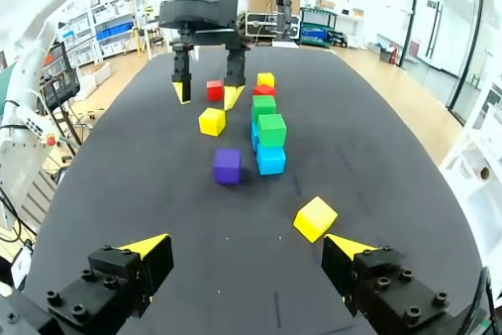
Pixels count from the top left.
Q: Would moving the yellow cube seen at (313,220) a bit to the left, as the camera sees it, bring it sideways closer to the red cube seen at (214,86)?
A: yes
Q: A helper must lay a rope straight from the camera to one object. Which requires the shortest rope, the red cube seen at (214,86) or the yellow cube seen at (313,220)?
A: the yellow cube
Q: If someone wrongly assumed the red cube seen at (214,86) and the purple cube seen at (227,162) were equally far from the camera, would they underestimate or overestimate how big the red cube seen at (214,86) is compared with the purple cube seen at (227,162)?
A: underestimate
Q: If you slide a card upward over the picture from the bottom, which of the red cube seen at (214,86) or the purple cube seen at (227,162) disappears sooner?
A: the purple cube
